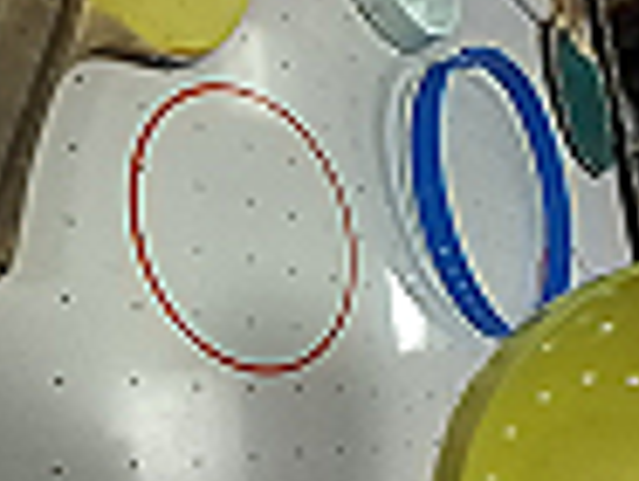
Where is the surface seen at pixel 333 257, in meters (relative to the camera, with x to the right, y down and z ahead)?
(0.007, 0.008, 0.298)

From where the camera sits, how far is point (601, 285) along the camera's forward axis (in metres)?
0.165

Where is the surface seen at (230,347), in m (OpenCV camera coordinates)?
(-0.034, 0.041, 0.240)

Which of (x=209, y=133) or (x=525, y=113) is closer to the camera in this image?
(x=209, y=133)

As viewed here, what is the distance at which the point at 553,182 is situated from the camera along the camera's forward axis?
0.489m

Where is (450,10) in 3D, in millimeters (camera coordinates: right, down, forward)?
(84, -149, 408)

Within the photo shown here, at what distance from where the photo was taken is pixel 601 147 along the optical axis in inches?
25.43

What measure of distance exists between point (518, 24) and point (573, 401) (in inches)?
18.48

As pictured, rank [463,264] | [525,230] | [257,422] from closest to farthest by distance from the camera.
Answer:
[257,422] < [463,264] < [525,230]

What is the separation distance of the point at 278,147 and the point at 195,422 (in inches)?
5.09

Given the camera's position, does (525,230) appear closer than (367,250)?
No

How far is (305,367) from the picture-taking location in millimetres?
267

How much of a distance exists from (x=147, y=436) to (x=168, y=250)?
0.066 meters

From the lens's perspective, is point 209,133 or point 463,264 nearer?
point 209,133

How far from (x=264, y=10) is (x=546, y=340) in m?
0.213

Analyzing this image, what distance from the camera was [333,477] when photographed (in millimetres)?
263

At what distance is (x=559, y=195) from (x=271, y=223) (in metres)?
0.302

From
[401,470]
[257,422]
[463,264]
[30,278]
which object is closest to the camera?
[30,278]

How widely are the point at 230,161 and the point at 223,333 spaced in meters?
0.073

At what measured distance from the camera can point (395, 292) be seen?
330 millimetres

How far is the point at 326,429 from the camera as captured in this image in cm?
26.7

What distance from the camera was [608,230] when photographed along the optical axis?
0.633 metres

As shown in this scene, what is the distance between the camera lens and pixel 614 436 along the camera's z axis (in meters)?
0.188
